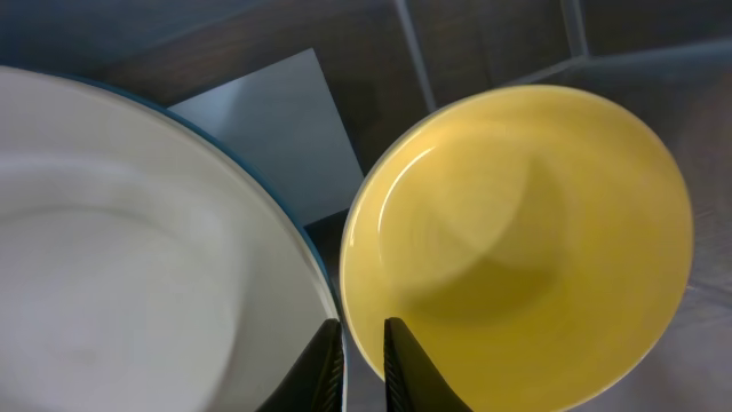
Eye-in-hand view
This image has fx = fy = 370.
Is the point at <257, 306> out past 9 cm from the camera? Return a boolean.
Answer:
true
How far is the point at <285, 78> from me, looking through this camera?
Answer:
16.4 cm or so.
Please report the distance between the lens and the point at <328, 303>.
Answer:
12.7 cm, roughly.
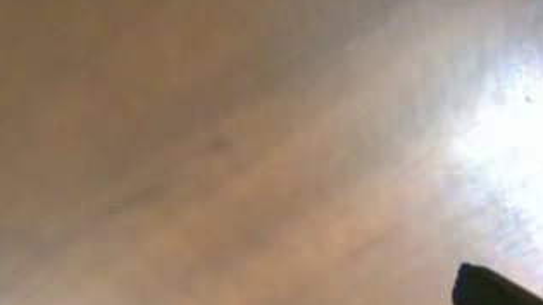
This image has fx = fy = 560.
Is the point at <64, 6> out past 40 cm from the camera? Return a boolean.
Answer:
false
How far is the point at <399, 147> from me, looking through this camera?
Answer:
33.1 cm or so.
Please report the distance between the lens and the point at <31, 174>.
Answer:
31.3 cm, roughly.
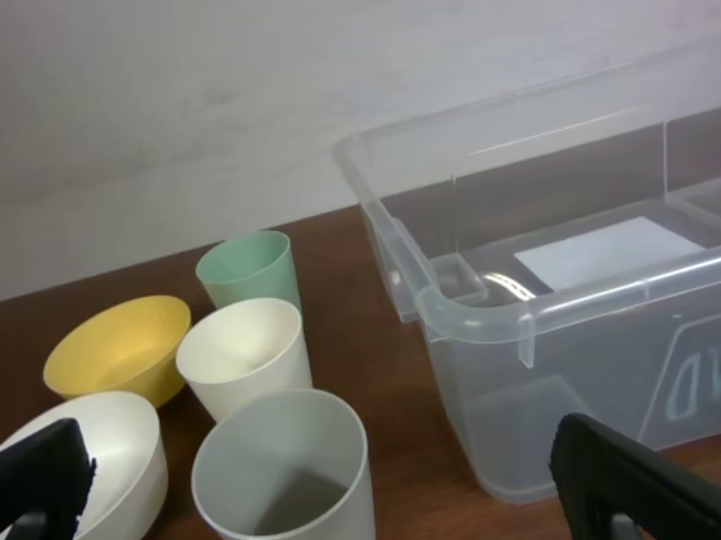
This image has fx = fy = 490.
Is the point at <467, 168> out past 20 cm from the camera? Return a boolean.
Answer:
true
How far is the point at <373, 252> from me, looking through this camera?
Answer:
51.2 cm or so.
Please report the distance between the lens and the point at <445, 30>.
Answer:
54.9 cm, roughly.
